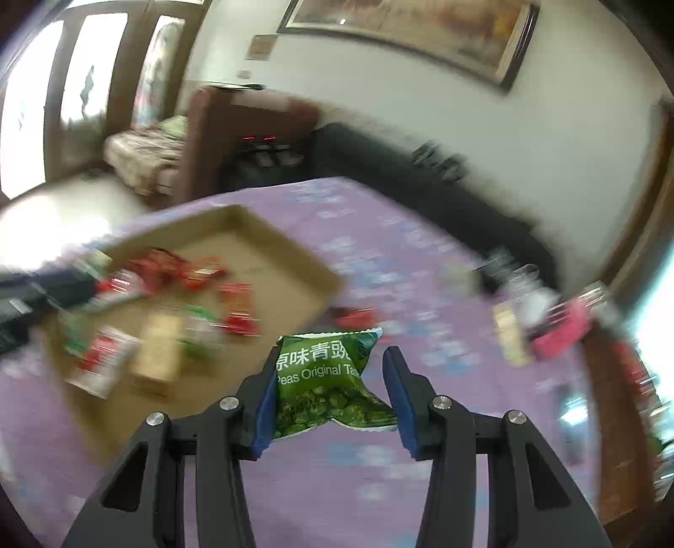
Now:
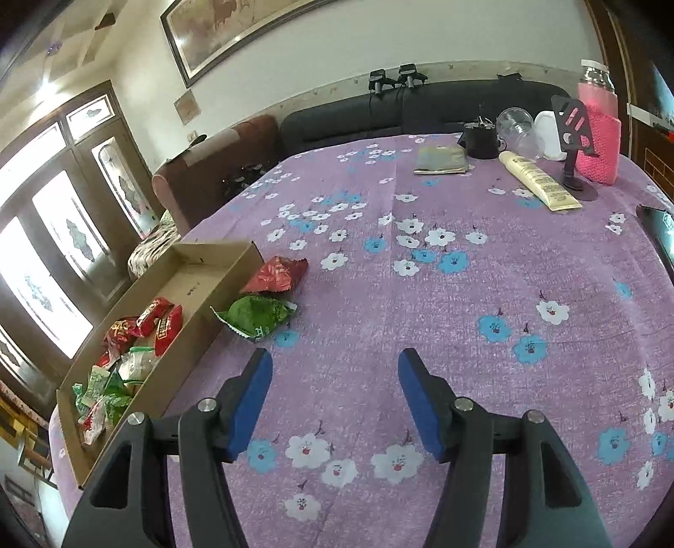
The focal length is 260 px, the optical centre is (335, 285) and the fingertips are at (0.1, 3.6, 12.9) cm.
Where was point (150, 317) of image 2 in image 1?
[207, 275]
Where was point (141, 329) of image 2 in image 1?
[196, 283]
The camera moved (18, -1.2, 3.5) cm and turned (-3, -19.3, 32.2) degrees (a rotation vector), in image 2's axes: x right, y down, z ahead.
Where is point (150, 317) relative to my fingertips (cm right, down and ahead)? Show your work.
In image 1: (207, 275)
Lens distortion: too large to triangulate
Estimated depth: about 24.9 cm
Right of the camera: about -22.1 cm
Down from the camera: about 3.8 cm
Offset = (right, down, depth) - fingertips = (-22.1, 3.8, 24.9) - (0.1, 3.6, 12.9) = (-22.2, 0.2, 12.0) cm
Would the fingertips close on that exact spot? no
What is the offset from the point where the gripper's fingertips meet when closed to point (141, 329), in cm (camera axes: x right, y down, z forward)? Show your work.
In image 1: (196, 283)
Lens distortion: too large to triangulate
Estimated depth: about 23.4 cm
Right of the camera: about -22.4 cm
Down from the camera: about 5.0 cm
Offset = (right, down, depth) - fingertips = (-22.4, 5.0, 23.4) - (0.1, 3.6, 12.9) = (-22.5, 1.4, 10.5) cm
Would the fingertips close on that exact spot? no
